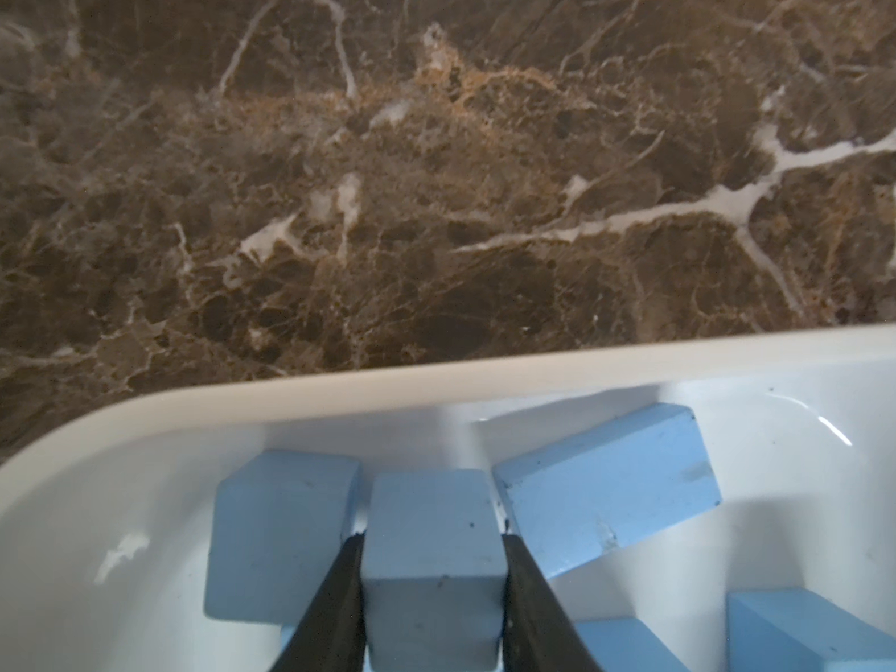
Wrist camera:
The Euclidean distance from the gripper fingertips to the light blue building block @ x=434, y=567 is 2.0 cm.
